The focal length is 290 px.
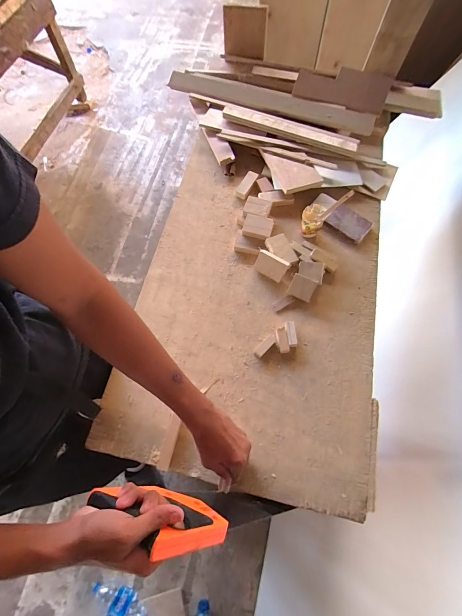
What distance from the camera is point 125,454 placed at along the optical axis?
55.1 cm

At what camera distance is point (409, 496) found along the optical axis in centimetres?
76.3

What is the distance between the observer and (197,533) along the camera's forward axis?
1.115ft

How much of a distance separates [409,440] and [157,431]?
69.7 cm

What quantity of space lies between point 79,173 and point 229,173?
1666 mm

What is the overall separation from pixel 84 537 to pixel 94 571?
1141 mm

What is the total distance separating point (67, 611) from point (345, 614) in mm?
963

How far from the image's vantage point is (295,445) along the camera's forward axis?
0.542 meters

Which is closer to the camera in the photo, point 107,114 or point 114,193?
point 114,193

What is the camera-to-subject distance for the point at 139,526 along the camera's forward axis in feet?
0.997

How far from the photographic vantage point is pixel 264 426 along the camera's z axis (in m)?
0.556

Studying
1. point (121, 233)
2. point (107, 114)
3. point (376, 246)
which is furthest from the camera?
point (107, 114)

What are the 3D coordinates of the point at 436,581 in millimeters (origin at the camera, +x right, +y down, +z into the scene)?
(472, 627, 665)

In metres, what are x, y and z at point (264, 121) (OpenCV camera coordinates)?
(0.089, -0.499, 0.777)

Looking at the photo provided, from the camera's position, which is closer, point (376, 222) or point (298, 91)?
point (376, 222)

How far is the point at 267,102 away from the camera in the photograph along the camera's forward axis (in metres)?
0.807

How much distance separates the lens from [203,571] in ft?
3.507

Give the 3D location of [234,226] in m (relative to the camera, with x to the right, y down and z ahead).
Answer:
(0.009, -0.201, 0.719)

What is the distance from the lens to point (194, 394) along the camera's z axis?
0.445 m

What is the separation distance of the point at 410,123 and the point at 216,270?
1011mm

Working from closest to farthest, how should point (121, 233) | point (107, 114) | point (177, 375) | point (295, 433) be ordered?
point (177, 375) → point (295, 433) → point (121, 233) → point (107, 114)

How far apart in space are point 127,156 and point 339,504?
2.116 metres

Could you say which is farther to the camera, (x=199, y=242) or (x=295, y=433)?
(x=199, y=242)
